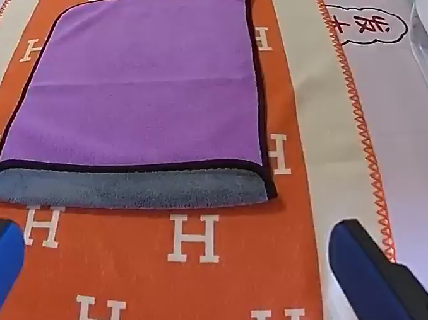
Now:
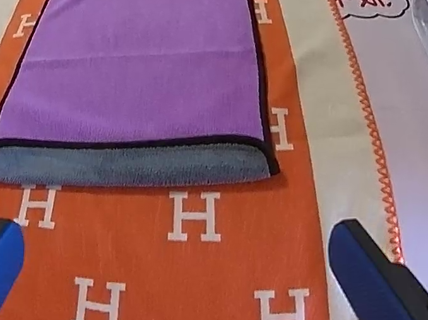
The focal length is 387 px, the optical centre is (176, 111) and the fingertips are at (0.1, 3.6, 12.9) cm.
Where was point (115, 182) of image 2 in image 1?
[118, 205]
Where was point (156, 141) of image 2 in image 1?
[158, 165]
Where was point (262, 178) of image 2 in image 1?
[260, 202]
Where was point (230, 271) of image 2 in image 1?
[227, 291]
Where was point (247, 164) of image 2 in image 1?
[245, 188]
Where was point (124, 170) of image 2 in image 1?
[126, 193]
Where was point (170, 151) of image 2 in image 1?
[171, 175]
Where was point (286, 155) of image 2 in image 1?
[284, 180]
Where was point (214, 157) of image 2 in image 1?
[214, 181]
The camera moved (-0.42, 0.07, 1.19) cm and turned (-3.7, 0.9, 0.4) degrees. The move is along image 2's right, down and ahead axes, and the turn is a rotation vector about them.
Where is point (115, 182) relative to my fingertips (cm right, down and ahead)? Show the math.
Match in image 1: (118, 205)
Lens distortion: small
Without the rotation = (118, 205) rotated by (3.7, -0.9, -0.4) degrees = (113, 180)
Parallax in x = 113 - 115 = -2 px, too small to triangulate
Estimated depth ≈ 33.9 cm
Right of the camera ≈ -5.5 cm
Down from the camera ≈ 6.4 cm
From the fingertips = (right, down, depth) - fingertips = (-5.5, 6.4, 33.9) - (0.1, 3.6, 12.9) = (-5.6, 2.8, 21.0) cm
Between the fingers? no
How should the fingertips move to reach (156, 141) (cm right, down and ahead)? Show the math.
Match in image 1: (158, 165)
Lens distortion: small
Without the rotation = (158, 165) rotated by (3.7, -0.9, -0.4) degrees = (152, 140)
Parallax in x = 152 - 156 = -4 px, too small to triangulate
Estimated depth ≈ 35.6 cm
Right of the camera = (x - centre x) · depth / focal length = (156 - 176) · 35.6 / 387 = -1.8 cm
Down from the camera = (y - centre y) · depth / focal length = (141 - 111) · 35.6 / 387 = 2.8 cm
From the fingertips = (right, down, depth) - fingertips = (-1.8, 2.8, 35.6) - (0.1, 3.6, 12.9) = (-1.9, -0.8, 22.7) cm
Between the fingers? no
